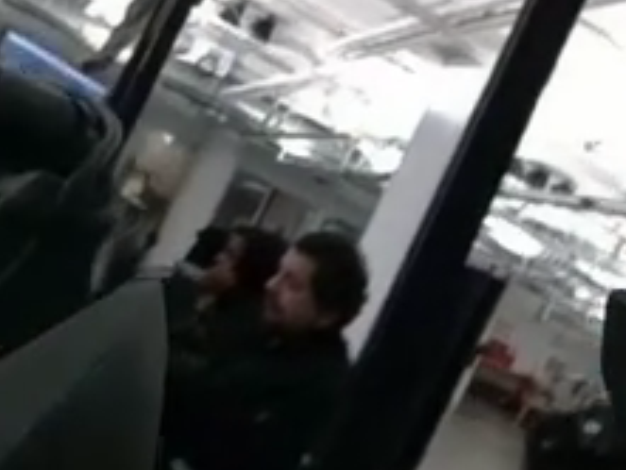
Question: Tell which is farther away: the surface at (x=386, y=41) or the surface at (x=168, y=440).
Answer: surface at (x=386, y=41)

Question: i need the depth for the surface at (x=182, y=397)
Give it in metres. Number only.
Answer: 2.05

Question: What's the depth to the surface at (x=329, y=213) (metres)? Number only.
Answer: 5.33

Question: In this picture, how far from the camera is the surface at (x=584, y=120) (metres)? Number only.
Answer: 4.90

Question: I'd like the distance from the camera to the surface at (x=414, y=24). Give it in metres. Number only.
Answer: 4.87

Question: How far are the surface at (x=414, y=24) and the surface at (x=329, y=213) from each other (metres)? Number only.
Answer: 1.19

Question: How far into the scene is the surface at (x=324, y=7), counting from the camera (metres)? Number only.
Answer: 5.23

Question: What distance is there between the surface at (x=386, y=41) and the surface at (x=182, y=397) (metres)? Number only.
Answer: 3.43

